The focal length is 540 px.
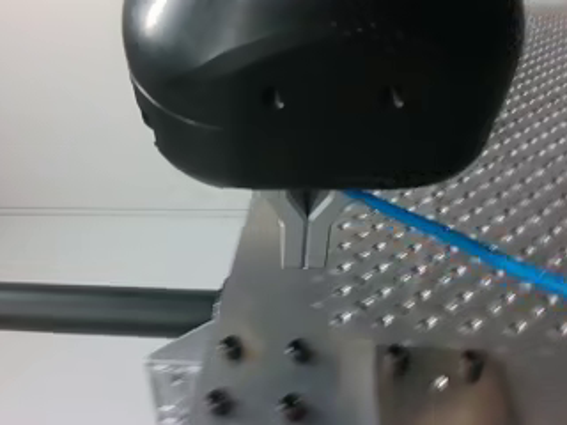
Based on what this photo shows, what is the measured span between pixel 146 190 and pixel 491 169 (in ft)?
4.331

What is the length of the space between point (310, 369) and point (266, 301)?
49 millimetres

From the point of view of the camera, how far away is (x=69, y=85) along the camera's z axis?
140.6cm

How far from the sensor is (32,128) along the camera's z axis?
149.0 centimetres

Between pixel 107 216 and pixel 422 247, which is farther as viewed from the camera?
pixel 107 216

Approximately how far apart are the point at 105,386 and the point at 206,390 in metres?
0.985

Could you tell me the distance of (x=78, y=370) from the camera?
113.7cm

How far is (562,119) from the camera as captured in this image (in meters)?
0.446

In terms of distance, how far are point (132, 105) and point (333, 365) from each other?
1309 millimetres

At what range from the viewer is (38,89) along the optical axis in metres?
1.422

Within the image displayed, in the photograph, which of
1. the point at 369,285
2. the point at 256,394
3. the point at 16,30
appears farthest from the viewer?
the point at 16,30

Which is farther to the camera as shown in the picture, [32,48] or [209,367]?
[32,48]

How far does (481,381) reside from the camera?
22.3cm

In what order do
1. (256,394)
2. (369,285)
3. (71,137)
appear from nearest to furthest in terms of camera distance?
(256,394) < (369,285) < (71,137)

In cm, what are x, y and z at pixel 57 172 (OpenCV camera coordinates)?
(-66.4, -11.7, 156.9)

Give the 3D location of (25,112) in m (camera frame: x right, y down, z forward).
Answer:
(-0.705, -0.274, 1.465)

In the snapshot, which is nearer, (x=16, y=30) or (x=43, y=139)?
(x=16, y=30)

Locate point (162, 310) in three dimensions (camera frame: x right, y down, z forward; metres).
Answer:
(-0.072, 0.058, 0.316)

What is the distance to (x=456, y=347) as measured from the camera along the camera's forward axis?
242mm

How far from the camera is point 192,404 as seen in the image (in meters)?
0.220

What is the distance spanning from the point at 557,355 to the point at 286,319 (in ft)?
0.395

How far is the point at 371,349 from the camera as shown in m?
0.243

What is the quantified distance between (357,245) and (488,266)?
0.070m
